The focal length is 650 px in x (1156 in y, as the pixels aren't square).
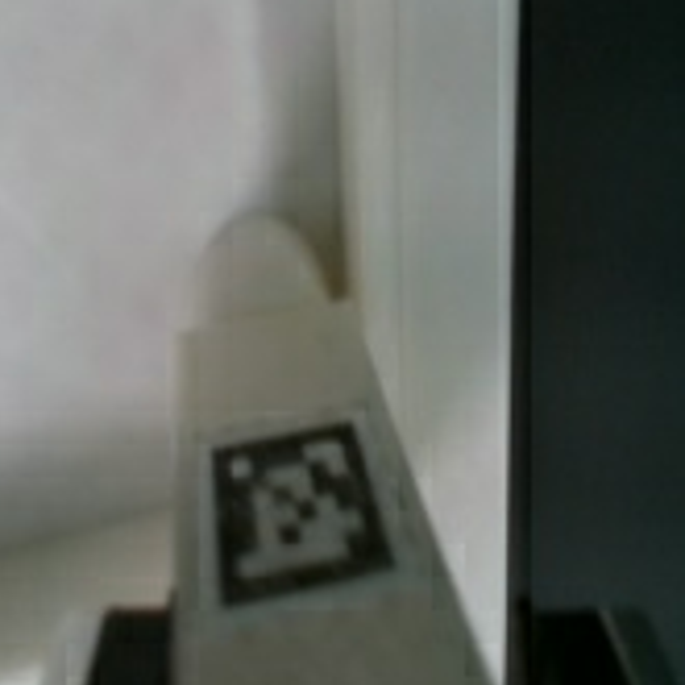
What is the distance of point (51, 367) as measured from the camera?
13.4cm

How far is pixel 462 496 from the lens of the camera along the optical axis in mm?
128

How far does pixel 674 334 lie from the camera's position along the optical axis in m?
0.162

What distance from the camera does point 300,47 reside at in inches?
5.05

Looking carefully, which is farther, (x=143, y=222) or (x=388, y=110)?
(x=143, y=222)

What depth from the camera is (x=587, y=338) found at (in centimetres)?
15.7

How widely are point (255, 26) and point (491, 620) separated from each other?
0.082 meters

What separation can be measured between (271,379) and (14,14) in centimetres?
6.7

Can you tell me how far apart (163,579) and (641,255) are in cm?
11.4

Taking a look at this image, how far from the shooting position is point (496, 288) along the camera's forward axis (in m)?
0.120

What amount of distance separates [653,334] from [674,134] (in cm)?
2.7

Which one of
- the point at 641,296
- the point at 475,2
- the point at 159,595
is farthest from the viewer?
the point at 641,296

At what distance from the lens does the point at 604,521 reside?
0.170m

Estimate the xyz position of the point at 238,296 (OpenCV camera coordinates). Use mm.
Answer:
(-21, -5, 130)

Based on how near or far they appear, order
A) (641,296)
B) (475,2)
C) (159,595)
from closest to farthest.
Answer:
(475,2) → (159,595) → (641,296)

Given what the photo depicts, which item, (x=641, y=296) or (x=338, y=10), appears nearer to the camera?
(x=338, y=10)

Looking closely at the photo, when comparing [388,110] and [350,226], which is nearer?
[388,110]

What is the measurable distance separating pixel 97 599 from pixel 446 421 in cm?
7.0

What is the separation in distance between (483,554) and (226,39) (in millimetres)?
76

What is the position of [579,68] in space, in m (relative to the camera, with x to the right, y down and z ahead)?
(0.050, -0.033, 0.142)

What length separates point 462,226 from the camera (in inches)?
4.56

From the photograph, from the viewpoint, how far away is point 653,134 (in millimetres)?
149

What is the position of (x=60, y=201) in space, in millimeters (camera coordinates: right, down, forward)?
(-56, -16, 127)
